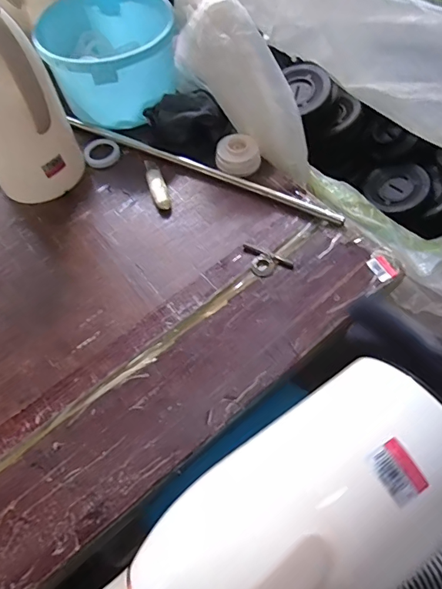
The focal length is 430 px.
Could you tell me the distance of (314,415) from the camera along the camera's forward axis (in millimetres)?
333

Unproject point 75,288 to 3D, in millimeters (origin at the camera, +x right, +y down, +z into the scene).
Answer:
(-191, -7, 565)

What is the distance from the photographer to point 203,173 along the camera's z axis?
650 mm

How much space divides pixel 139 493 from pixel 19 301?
0.291 meters

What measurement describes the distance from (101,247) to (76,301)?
0.087 m

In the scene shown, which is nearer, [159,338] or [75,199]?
[159,338]

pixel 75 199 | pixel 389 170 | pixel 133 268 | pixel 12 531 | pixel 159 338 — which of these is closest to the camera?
pixel 12 531

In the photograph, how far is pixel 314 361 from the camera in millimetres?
500

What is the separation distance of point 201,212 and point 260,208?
0.085 meters

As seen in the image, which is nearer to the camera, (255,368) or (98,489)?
(98,489)

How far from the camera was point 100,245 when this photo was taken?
59.5 centimetres

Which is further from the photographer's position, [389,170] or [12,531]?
[389,170]

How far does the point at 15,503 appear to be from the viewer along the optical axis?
0.435 metres

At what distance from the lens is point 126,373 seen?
0.502 metres

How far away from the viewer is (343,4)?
60.4cm

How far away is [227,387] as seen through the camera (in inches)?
19.22

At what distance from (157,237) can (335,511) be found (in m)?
0.417

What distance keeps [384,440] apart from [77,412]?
32.8cm

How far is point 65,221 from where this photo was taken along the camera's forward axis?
0.625m

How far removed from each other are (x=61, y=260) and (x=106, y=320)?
0.390ft

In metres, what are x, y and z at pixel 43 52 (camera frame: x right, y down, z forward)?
(-0.261, -0.355, 0.632)

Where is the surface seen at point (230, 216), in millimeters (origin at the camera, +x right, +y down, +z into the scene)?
(14, -111, 616)

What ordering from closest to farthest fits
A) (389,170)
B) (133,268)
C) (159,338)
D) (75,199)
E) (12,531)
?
(12,531)
(159,338)
(133,268)
(75,199)
(389,170)
